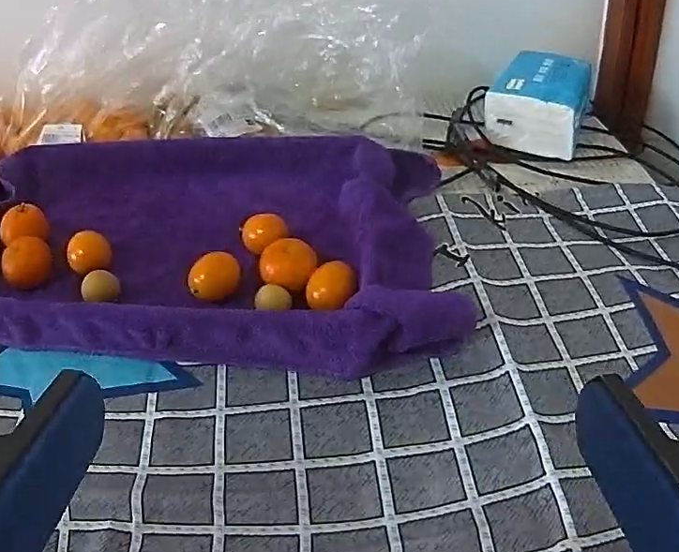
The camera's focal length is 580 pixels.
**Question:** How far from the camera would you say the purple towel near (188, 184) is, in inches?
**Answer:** 19.2 in.

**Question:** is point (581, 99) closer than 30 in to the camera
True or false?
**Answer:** True.

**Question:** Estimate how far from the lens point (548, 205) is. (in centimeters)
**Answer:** 45.9 cm.

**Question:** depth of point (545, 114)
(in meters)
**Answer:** 0.493 m.

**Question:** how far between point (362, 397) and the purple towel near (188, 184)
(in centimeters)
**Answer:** 26.3 cm.

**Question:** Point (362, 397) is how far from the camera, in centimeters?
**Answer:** 32.6 cm.

